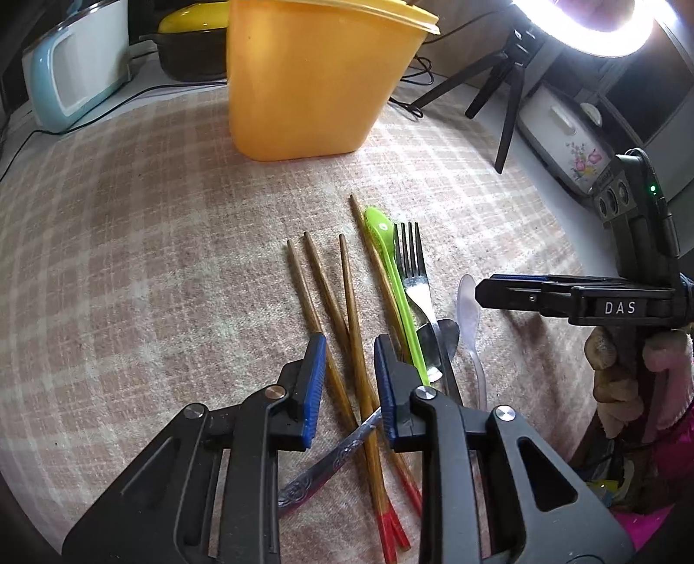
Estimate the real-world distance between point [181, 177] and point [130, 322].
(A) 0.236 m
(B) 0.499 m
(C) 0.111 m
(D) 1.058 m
C
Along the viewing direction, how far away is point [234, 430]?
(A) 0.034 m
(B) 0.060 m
B
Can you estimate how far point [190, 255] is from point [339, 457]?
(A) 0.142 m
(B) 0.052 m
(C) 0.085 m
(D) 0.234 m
A
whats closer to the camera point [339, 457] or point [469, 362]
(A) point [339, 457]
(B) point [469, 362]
A
